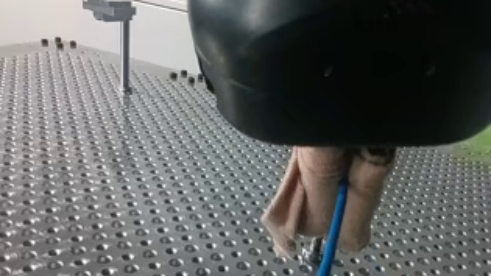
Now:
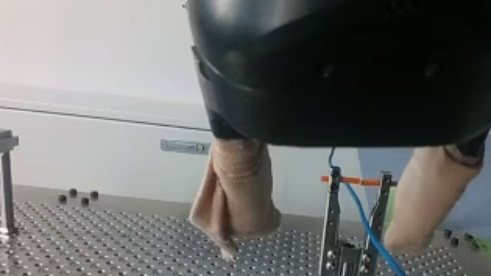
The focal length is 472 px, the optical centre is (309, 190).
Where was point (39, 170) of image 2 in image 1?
[172, 63]
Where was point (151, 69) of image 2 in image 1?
out of view
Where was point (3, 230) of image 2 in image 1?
[121, 88]
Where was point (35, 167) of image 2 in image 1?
[169, 60]
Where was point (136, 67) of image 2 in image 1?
out of view
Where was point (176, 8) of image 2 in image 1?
out of view
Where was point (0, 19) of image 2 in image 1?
out of view
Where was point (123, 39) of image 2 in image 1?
out of view
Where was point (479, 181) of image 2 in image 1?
out of view
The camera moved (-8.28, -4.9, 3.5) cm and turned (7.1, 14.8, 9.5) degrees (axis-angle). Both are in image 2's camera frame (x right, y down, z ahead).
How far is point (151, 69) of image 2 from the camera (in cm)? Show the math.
Same point in image 1: out of view, so can't triangulate
Depth: about 127.5 cm
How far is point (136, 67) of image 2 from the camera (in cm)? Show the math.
Same point in image 1: out of view, so can't triangulate
Depth: about 127.7 cm
